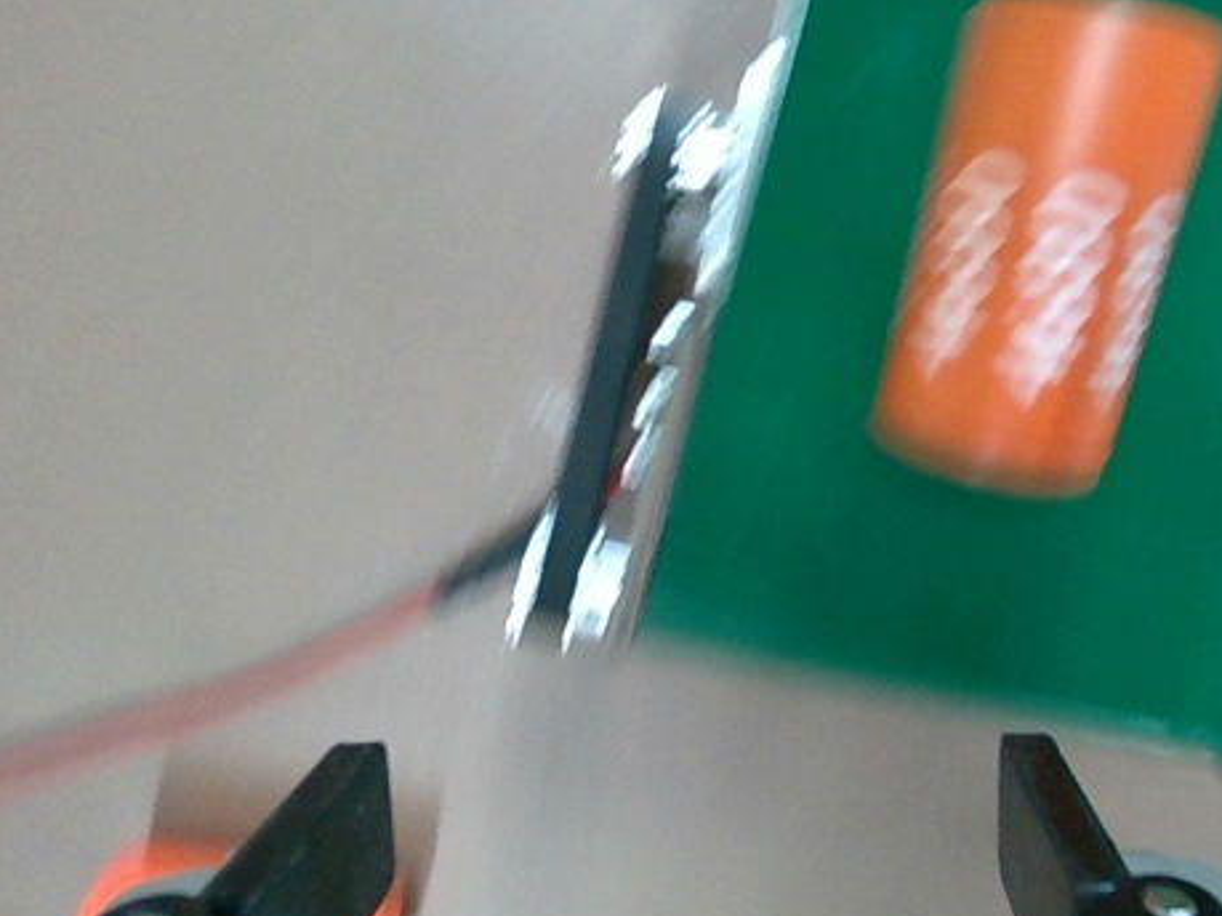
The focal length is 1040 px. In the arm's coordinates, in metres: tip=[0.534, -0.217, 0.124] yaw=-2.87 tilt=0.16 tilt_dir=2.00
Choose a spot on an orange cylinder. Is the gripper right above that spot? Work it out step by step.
Orange cylinder: pixel (1087, 91)
Going straight down, the gripper lands at: (712, 583)
Error right in the picture ~ 0.072 m
Error up in the picture ~ 0.103 m
Picture right, in the arm's axes = (cos(yaw), sin(yaw)) = (cos(-2.87), sin(-2.87)) = (-0.963, -0.268)
Picture up, in the arm's axes = (-sin(yaw), cos(yaw)) = (0.268, -0.963)
Move = error right * picture right + error up * picture up = 0.072 * (-0.963, -0.268) + 0.103 * (0.268, -0.963) = (-0.042, -0.118) m
Target = tip + move = (0.534, -0.217) + (-0.042, -0.118) = (0.492, -0.335) m
Distance to move = sqrt((-0.042)**2 + (-0.118)**2) = 0.125 m
Lined up (within 0.02 m)? 0.125 >= 0.02, so no
